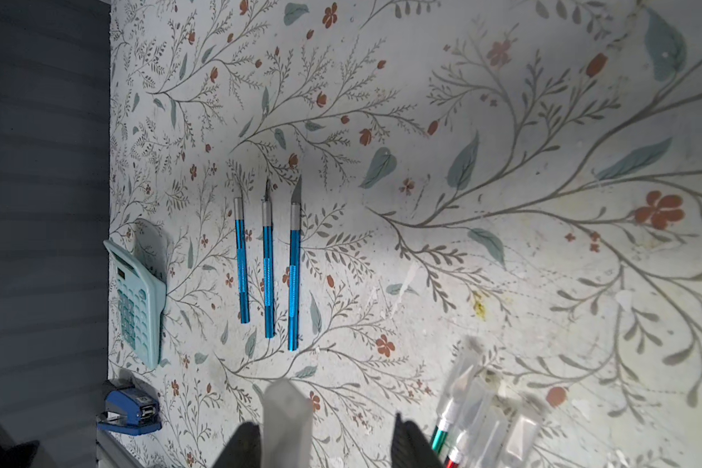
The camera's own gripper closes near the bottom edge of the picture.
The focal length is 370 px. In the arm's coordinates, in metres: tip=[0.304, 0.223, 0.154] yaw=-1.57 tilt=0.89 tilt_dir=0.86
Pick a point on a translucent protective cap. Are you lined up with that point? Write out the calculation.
Translucent protective cap: at (469, 361)
Spot straight below the gripper: (333, 442)
Error right in the picture: about -0.023 m (as if seen from straight overhead; perspective puts the point's pixel right of the landing spot)
Error up in the picture: about -0.010 m (as if seen from straight overhead; perspective puts the point's pixel above the landing spot)
Picture right, in the arm's axes = (cos(yaw), sin(yaw)) = (cos(-1.57), sin(-1.57)) = (0.001, -1.000)
Picture up, in the arm's axes = (-sin(yaw), cos(yaw)) = (1.000, 0.001)
Move = error right * picture right + error up * picture up = -0.023 * (0.001, -1.000) + (-0.010) * (1.000, 0.001) = (-0.010, 0.023) m
Target = tip + move = (0.304, 0.223) + (-0.010, 0.023) = (0.294, 0.246) m
Distance to move = sqrt((-0.010)^2 + 0.023^2) = 0.025 m
Lined up (within 0.02 m)? 0.025 >= 0.02, so no
